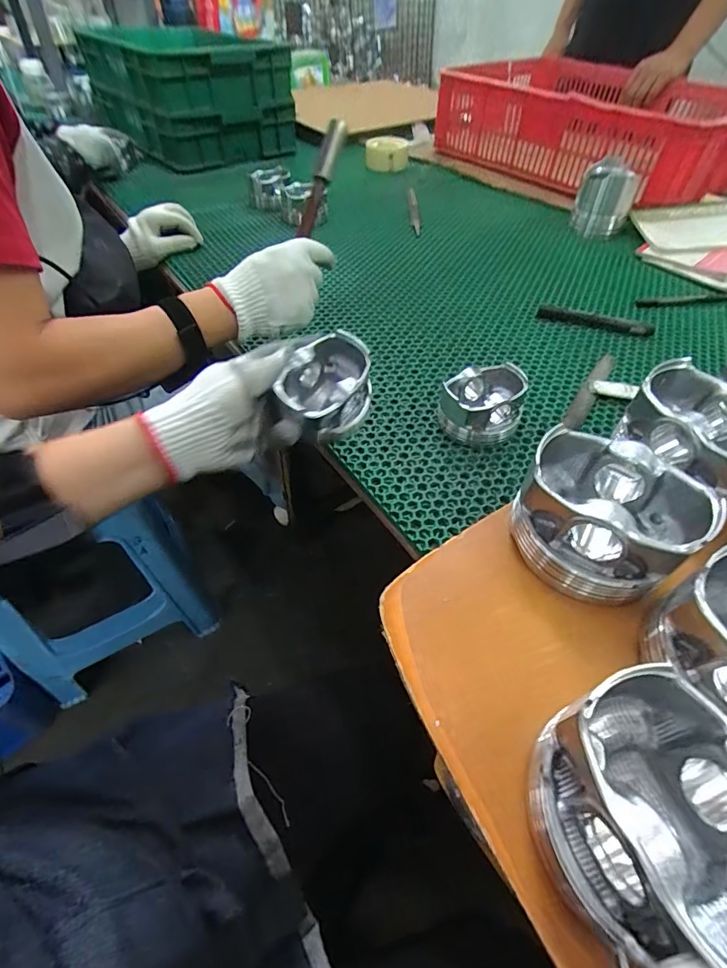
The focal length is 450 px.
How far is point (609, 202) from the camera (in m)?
0.755
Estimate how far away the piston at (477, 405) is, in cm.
45.8
